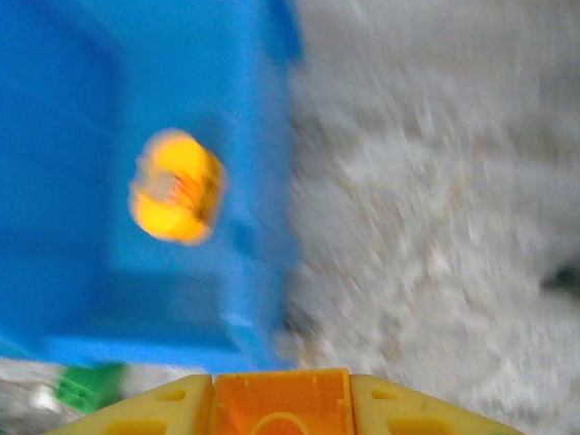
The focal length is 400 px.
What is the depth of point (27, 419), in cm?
29.2
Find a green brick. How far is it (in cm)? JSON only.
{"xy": [87, 389], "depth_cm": 25.0}
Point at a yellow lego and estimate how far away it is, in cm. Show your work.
Pixel: (176, 187)
Edges: (160, 238), (195, 140)
Apparent size = sqrt((195 - 160)^2 + (238 - 140)^2) = 104 px
True size ≈ 6.2 cm
Distance = focal length * true size / apparent size = 400 * 6.2 / 104 = 23.8 cm
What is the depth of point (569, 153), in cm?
22.2
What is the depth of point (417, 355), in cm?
23.2
